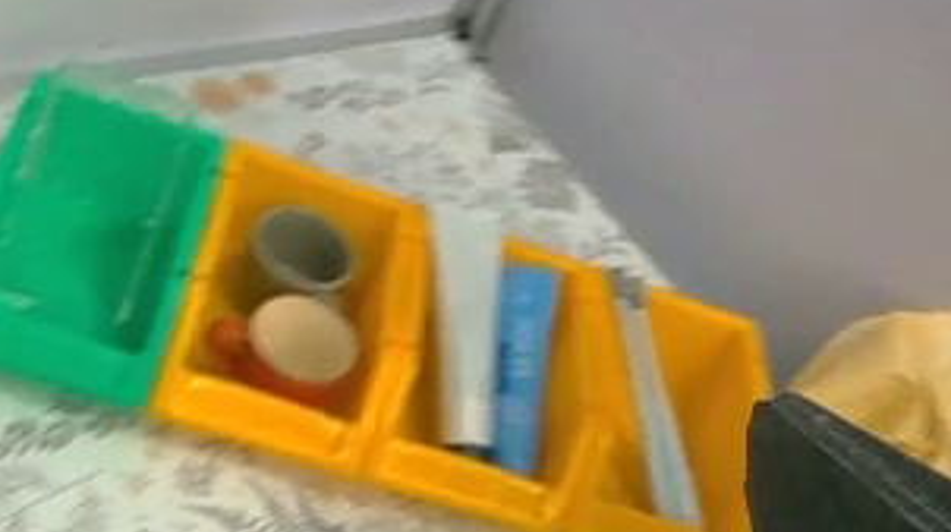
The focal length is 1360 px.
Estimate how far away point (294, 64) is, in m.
1.033
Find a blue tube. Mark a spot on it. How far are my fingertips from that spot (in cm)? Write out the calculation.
Where the fingertips would meet: at (361, 415), depth ≈ 14.9 cm
Blue tube: at (527, 306), depth ≈ 83.5 cm
Forward = object depth − fingertip depth = 83.5 − 14.9 = 68.6 cm
Right of the fingertips ≈ 9.2 cm
Down from the fingertips ≈ 2.0 cm
Straight-line distance = √(forward² + right² + down²) = √(68.6² + 9.2² + 2.0²) = 69.2 cm
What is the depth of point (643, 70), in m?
1.074
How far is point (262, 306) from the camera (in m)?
0.786
